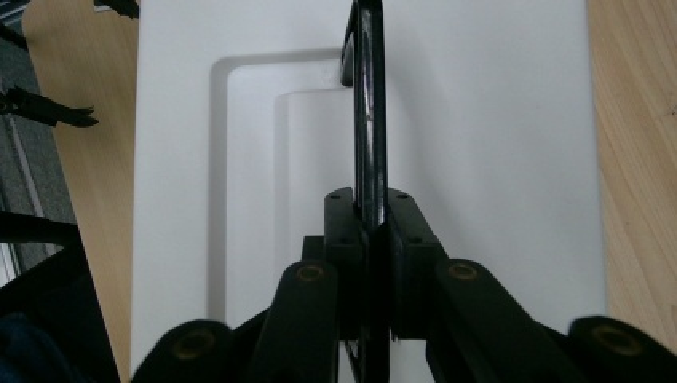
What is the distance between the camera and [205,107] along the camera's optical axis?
16.2 cm

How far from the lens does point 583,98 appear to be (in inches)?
5.26

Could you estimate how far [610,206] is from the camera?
25.0cm

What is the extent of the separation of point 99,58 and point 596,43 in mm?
409

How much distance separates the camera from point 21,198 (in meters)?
1.049

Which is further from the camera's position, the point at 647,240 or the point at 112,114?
the point at 112,114

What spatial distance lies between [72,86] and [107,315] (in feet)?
0.668

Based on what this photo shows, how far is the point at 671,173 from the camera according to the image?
24.7cm

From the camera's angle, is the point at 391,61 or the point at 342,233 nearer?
the point at 342,233

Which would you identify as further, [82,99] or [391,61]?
[82,99]

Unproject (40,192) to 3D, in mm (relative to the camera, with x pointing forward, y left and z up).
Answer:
(1045, 902, -3)

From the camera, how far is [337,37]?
0.523 ft

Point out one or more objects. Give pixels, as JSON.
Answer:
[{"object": "handle", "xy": [368, 120]}, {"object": "white lid", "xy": [494, 160]}]

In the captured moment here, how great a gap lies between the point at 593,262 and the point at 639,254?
0.586 ft

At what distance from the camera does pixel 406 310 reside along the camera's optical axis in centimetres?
7.4

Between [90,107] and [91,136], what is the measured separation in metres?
0.026

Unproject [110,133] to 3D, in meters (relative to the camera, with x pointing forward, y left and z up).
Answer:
(0.301, 0.198, 0.051)

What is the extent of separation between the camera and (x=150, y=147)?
0.531 feet
